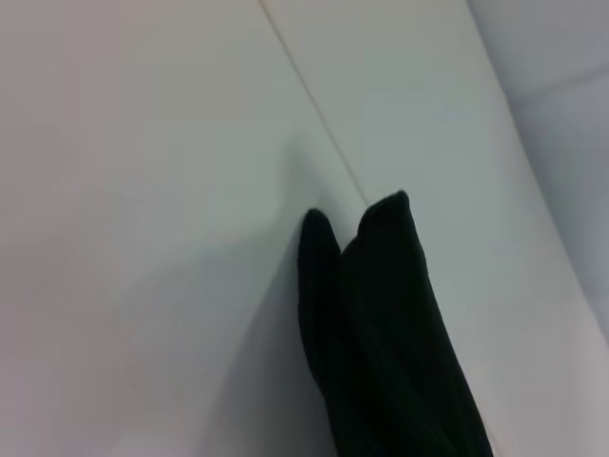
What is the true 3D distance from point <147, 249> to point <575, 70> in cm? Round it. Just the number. 82
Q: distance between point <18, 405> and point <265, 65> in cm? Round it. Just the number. 21
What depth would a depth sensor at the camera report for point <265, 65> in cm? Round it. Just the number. 30
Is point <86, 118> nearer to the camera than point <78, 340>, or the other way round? point <78, 340>
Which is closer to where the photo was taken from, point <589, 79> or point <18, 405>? point <18, 405>
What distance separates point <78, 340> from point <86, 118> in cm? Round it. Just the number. 7
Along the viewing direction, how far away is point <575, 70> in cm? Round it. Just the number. 84
